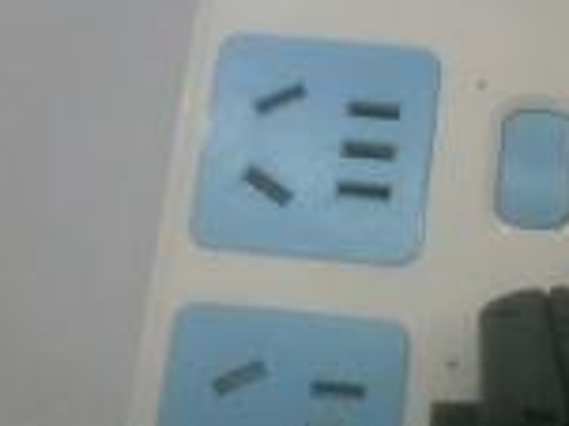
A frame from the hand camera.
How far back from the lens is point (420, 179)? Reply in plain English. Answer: Close to 121 mm.
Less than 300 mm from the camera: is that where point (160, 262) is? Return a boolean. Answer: true
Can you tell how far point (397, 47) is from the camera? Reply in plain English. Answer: Somewhere near 128 mm.
